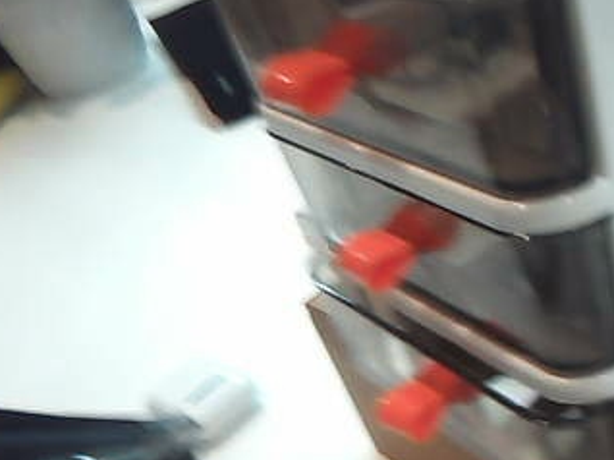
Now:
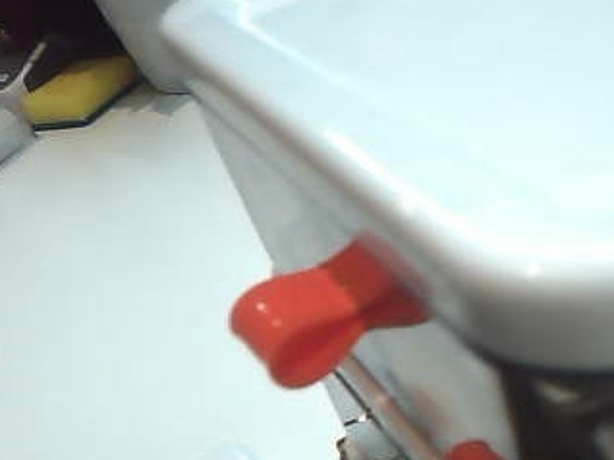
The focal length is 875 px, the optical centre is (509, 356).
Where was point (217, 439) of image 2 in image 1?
[177, 366]
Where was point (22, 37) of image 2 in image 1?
out of view
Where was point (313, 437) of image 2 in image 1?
[265, 350]
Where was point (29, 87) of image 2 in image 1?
out of view
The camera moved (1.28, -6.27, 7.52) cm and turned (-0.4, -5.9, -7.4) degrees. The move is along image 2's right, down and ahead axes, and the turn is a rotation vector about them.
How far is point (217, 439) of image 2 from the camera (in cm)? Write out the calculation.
In image 1: (177, 366)
Lens distortion: small
Without the rotation = (177, 366) rotated by (0.4, 5.9, 7.4) degrees = (278, 324)
Parallax in y = 324 − 439 = -115 px
Pixels from centre = 324 − 356 = -32 px
Depth = (focal length × move down − pixels from centre × move ahead) / parallax = (875 × (-6.27) − (-32) × 7.52) / (-115) = (-5486.25 − (-240.64)) / (-115) = -5245.61 / (-115) = 45.6 cm
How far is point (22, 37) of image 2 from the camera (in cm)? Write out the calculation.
In image 1: out of view, so can't triangulate
Estimated depth ≈ 98.8 cm
